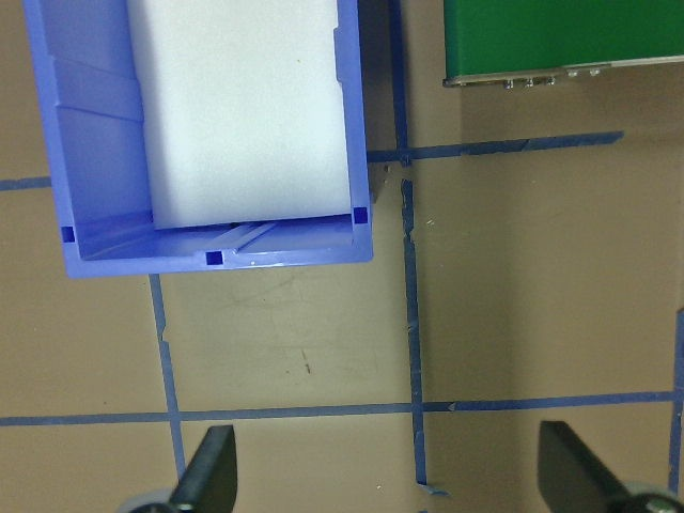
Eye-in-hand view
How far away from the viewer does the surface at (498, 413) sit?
About 0.467m from the camera.

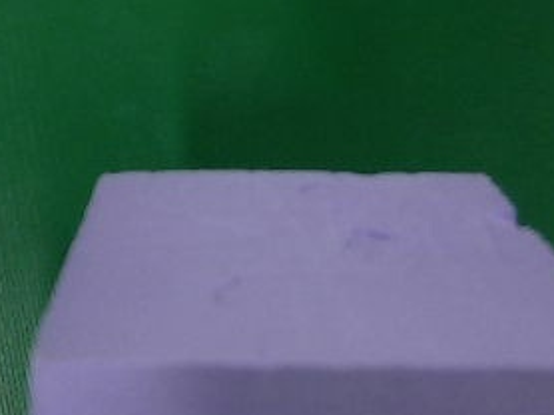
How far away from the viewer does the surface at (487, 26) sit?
About 0.212m from the camera.

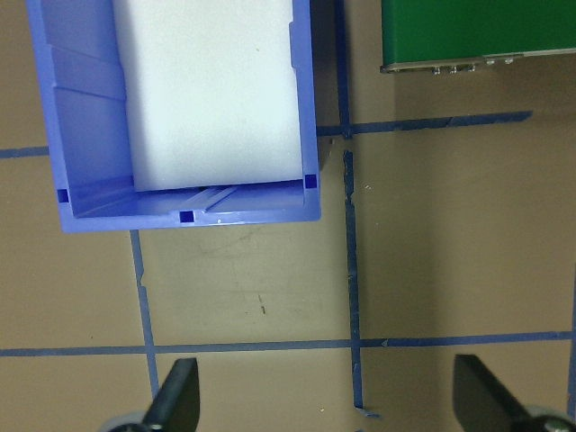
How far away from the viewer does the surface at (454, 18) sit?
About 0.337m from the camera.

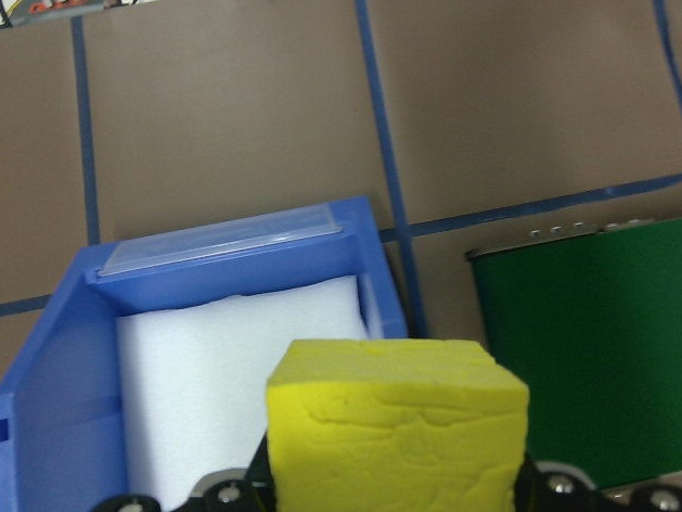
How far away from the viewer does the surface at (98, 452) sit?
About 0.307m from the camera.

